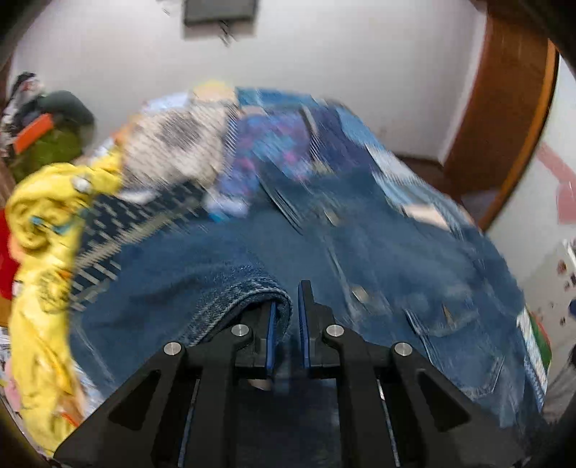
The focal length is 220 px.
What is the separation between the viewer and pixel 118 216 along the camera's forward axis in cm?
25.3

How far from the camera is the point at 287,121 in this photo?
1.507ft

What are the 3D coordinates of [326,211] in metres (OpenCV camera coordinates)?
(0.044, -0.025, 0.253)

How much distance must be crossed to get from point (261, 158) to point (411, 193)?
32.7 cm

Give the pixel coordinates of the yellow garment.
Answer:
(43, 230)

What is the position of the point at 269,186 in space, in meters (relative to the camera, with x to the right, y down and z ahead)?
(-0.022, -0.056, 0.262)

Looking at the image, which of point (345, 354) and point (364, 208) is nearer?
point (345, 354)

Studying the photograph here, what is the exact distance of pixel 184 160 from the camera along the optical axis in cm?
39.1

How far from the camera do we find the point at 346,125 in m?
0.553

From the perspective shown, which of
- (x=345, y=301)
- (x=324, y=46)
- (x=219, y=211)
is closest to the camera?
(x=345, y=301)

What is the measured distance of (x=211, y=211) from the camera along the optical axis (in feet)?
1.080

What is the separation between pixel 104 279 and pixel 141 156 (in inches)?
10.39

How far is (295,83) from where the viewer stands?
113.8 centimetres

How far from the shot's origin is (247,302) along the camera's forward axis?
9.7cm

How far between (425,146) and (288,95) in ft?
5.834

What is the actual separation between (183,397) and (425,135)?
2236 millimetres

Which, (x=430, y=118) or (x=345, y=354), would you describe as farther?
(x=430, y=118)

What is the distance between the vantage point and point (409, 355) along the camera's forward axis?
5.9 cm
